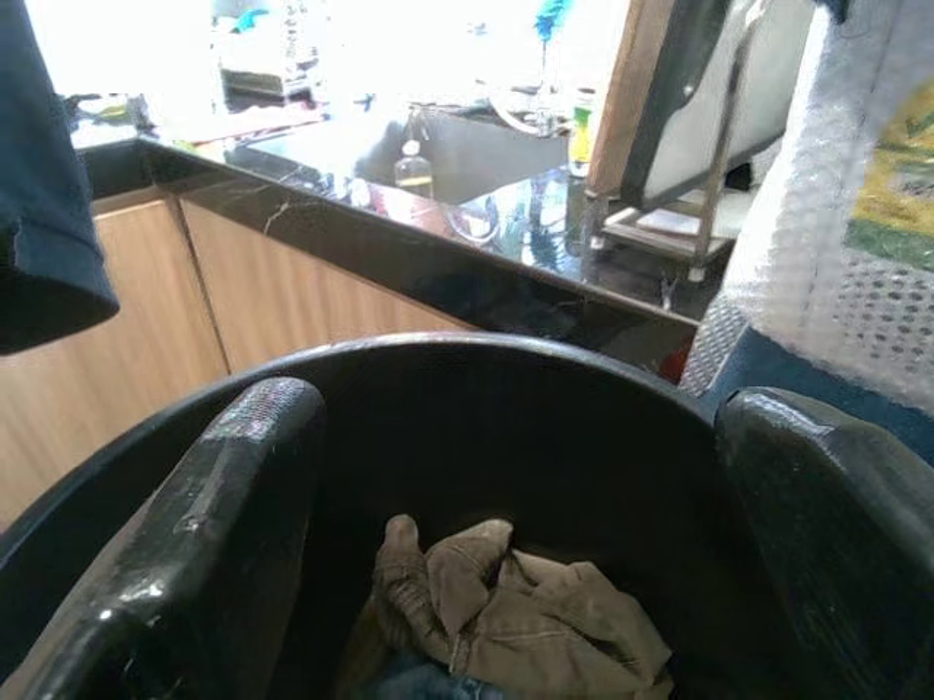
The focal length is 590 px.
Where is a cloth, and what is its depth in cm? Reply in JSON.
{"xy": [523, 623], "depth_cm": 31.5}
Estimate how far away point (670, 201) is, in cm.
50.0
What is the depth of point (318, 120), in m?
1.194
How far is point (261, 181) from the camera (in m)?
0.892
